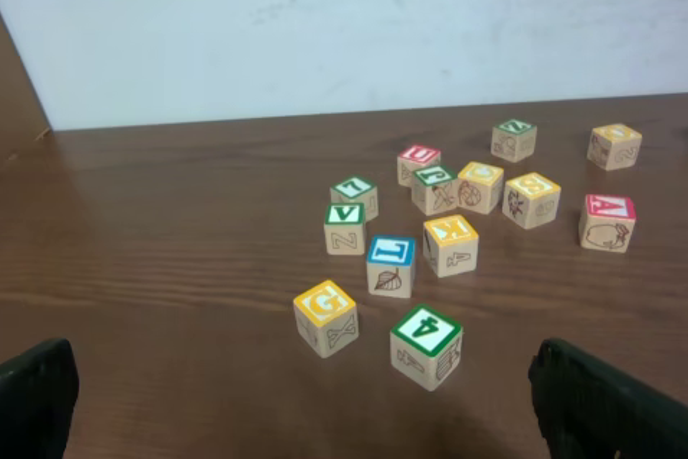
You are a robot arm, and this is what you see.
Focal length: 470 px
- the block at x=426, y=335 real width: 42 mm.
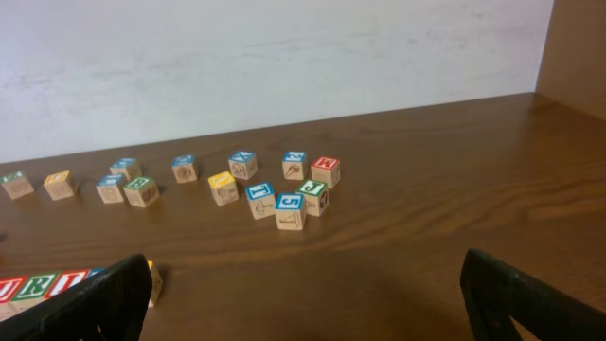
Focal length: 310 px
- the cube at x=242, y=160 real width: 40 mm.
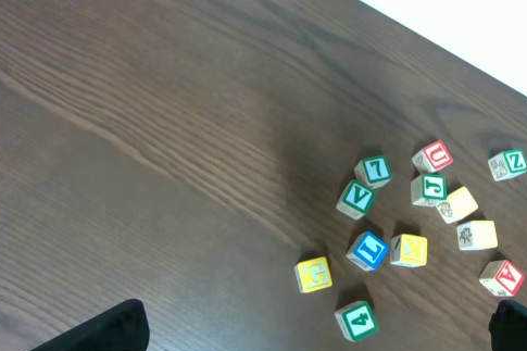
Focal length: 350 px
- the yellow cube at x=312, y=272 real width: 33 mm.
